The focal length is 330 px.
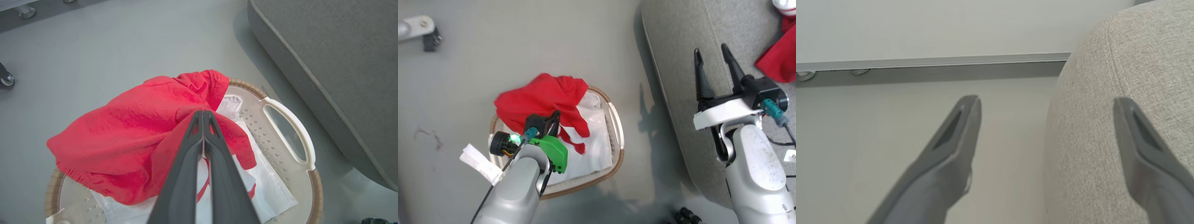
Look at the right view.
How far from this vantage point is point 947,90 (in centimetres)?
67.3

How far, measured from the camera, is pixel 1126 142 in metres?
0.09

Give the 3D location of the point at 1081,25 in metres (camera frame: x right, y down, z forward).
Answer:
(0.154, -0.155, 0.566)

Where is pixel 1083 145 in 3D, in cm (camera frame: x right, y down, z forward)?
(6.1, 2.3, 22.3)

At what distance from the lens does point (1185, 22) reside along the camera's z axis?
222 mm

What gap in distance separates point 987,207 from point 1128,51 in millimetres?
354

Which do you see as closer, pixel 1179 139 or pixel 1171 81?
pixel 1179 139

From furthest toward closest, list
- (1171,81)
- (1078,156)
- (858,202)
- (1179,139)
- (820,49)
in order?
(820,49) > (858,202) > (1078,156) > (1171,81) > (1179,139)

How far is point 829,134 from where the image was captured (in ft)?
2.06

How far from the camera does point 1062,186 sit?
25.1 cm

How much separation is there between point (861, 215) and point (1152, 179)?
0.52m

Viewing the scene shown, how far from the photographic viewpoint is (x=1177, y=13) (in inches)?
9.24

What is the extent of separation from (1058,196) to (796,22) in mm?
535

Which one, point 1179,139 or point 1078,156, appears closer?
point 1179,139

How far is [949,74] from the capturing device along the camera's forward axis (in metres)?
0.70

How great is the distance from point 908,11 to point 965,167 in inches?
20.18

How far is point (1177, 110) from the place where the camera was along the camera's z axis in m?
0.18

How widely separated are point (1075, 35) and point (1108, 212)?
1.484 ft

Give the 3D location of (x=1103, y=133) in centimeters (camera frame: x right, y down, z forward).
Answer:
(7.0, 1.4, 20.9)

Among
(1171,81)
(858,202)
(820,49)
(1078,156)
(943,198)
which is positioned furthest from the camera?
(820,49)

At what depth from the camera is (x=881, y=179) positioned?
0.56m

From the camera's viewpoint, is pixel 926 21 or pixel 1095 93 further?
pixel 926 21
